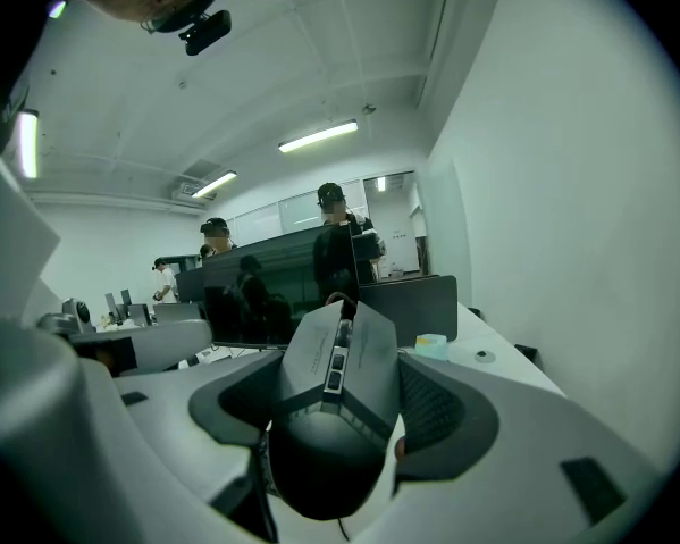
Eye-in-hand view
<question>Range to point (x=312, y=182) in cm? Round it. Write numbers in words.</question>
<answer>Two hundred eighty-seven centimetres</answer>
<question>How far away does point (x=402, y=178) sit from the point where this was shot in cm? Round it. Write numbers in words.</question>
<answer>Two hundred seventy-nine centimetres</answer>
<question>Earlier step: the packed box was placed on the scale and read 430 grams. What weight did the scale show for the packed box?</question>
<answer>The scale showed 430 grams.</answer>
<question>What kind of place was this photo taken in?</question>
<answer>It looks like an office or workroom with white walls, desks and ceiling lights.</answer>
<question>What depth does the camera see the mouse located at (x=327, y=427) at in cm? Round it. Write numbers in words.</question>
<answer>Seven centimetres</answer>
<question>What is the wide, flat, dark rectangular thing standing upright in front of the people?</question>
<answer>A computer monitor</answer>
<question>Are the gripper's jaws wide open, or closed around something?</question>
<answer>The jaws are closed around an object, holding it between them.</answer>
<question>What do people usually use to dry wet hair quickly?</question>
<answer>A hair dryer</answer>
